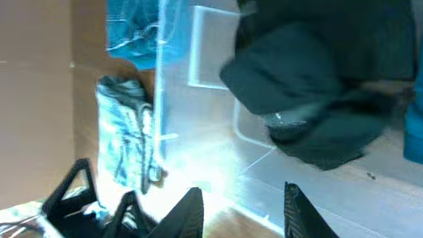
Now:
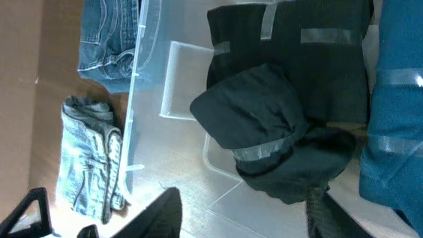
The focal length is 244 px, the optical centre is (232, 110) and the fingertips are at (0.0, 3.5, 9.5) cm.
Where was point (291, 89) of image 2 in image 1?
[322, 49]
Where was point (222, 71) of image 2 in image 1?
[250, 34]
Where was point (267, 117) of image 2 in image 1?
[296, 81]
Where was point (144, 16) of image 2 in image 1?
out of view
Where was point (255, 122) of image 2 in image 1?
[284, 87]
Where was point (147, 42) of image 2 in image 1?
[170, 12]
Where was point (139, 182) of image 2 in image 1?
[173, 152]
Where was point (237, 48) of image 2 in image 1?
[264, 7]
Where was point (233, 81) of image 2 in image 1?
[261, 45]
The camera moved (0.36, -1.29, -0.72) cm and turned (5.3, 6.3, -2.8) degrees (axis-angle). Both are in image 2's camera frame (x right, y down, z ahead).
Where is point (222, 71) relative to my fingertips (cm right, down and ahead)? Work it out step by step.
Same point in image 1: (250, 34)
Lens distortion: small
Corrected for the turn = (250, 34) rotated by (-5.3, -6.3, 2.8) degrees = (226, 59)
Shift in y = 59 - 71 = -12 px
Pixels from centre = 59 - 110 = -51 px
Depth = (focal length × move down - pixels from centre × move ahead) / shift = (244 × (-1.29) - (-51) × (-0.72)) / (-12) = (-314.76 - 36.72) / (-12) = -351.48 / (-12) = 29.3 cm
Right of the camera = (x - centre x) × depth / focal length = (222 - 232) × 29.3 / 244 = -1.2 cm
Down from the camera = (y - centre y) × depth / focal length = (71 - 110) × 29.3 / 244 = -4.7 cm
Offset = (right, down, depth) - fingertips = (-1.2, -4.7, 29.3) - (0.0, 3.5, 9.5) = (-1.2, -8.2, 19.8) cm
Between the fingers? no
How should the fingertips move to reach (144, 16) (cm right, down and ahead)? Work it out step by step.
Same point in image 1: out of view, so can't triangulate
Depth ≈ 25.5 cm
Right of the camera = (x - centre x) × depth / focal length = (144 - 232) × 25.5 / 244 = -9.2 cm
Down from the camera = (y - centre y) × depth / focal length = (16 - 110) × 25.5 / 244 = -9.8 cm
Offset = (right, down, depth) - fingertips = (-9.2, -9.8, 25.5) - (0.0, 3.5, 9.5) = (-9.2, -13.3, 16.0) cm
Between the fingers? no
